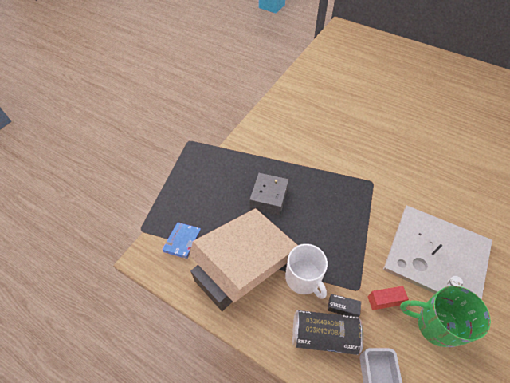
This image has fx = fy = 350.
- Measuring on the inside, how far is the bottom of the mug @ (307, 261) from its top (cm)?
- 7.6 cm
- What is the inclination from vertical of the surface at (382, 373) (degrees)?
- 90°
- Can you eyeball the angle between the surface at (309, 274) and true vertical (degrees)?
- 90°
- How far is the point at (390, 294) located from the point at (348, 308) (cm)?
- 8.8 cm
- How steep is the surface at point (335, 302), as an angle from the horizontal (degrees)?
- 0°
